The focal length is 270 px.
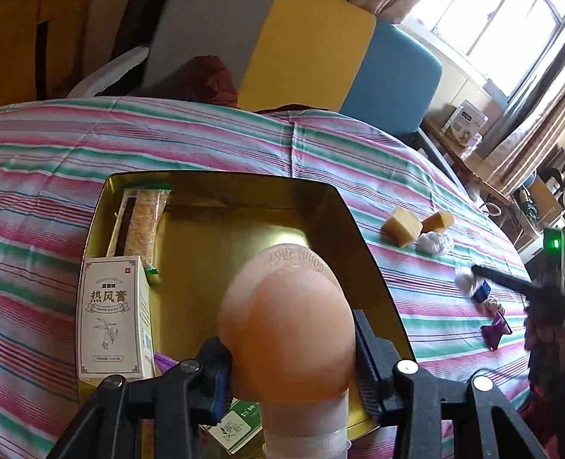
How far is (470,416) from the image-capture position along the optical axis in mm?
46

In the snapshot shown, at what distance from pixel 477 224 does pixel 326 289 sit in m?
0.755

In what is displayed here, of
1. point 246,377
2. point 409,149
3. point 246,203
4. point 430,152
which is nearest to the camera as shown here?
point 246,377

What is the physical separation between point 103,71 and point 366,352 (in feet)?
2.746

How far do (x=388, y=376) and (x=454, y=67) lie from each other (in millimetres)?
1627

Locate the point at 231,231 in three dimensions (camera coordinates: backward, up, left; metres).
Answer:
(-0.303, -0.002, 0.059)

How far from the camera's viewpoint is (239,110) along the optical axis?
47.3 cm

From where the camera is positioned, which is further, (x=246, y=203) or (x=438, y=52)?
(x=438, y=52)

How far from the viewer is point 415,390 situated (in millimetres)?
57

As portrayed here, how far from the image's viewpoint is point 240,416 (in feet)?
0.500

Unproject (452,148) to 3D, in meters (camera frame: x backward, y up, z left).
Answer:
(-1.006, 0.389, -0.774)

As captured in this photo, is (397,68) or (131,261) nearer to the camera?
(131,261)

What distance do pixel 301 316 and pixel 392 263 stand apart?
0.319 meters

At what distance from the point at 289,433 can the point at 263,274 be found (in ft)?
0.209

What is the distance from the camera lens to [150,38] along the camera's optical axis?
2.244 ft

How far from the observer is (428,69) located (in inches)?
33.04

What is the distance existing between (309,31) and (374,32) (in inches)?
9.87

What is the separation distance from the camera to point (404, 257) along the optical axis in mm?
390

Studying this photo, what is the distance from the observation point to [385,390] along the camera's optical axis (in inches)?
2.50

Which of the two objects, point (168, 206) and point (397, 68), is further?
point (397, 68)

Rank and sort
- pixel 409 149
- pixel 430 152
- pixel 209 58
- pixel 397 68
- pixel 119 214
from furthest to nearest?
pixel 430 152 > pixel 397 68 > pixel 209 58 > pixel 409 149 > pixel 119 214

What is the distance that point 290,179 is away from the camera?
314mm

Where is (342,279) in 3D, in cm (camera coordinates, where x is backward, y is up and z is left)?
(-30.7, -5.9, -7.1)
